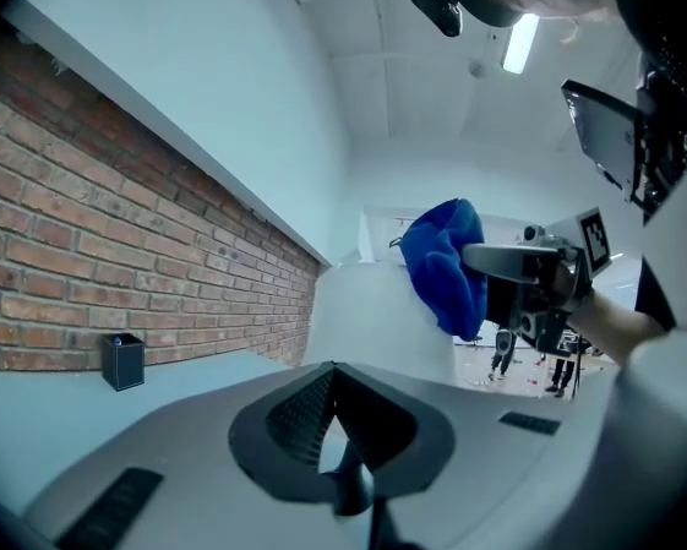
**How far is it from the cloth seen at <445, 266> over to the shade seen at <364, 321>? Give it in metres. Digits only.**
0.088

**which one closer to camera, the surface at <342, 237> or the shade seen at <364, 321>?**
shade seen at <364, 321>

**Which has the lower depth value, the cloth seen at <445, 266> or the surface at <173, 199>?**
cloth seen at <445, 266>

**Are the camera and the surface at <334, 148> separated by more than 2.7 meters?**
no

